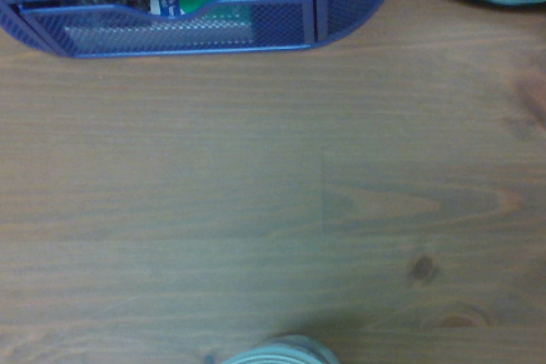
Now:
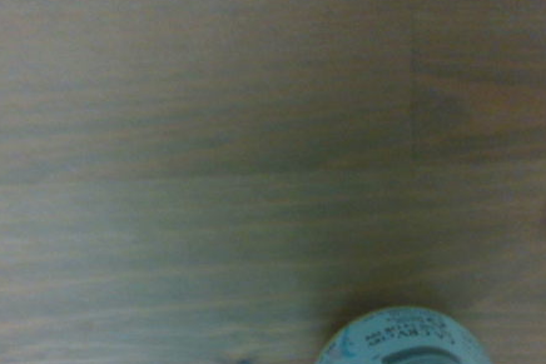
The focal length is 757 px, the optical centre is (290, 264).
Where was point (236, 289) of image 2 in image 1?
[209, 309]
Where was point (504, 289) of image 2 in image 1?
[384, 319]
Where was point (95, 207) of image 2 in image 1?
[129, 252]
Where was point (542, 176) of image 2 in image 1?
[405, 246]
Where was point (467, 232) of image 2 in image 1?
[358, 279]
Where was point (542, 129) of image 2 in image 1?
[403, 217]
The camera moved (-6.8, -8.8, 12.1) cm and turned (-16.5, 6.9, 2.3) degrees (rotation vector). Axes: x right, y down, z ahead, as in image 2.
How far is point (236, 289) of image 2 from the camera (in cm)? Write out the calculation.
Same point in image 1: (209, 309)
Lens distortion: small
Corrected for the turn = (209, 309) rotated by (16.5, -6.9, -2.3) degrees = (109, 92)
Disparity in y = 92 − 289 = -197 px
Pixels from centre = 92 − 264 = -172 px
Depth = (focal length × move down − pixels from centre × move ahead) / disparity = (757 × (-8.8) − (-172) × 12.1) / (-197) = (-6661.6 − (-2081.2)) / (-197) = -4580.4 / (-197) = 23.3 cm
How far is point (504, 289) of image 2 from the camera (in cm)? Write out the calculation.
Same point in image 1: (384, 319)
Lens distortion: small
Corrected for the turn = (384, 319) rotated by (16.5, -6.9, -2.3) degrees = (290, 96)
Disparity in x = 290 − 504 = -214 px
Pixels from centre = 290 − 290 = 0 px
Depth = (focal length × move right − pixels from centre × move ahead) / disparity = (757 × (-6.8) − 0 × 12.1) / (-214) = (-5147.6 − 0) / (-214) = -5147.6 / (-214) = 24.1 cm
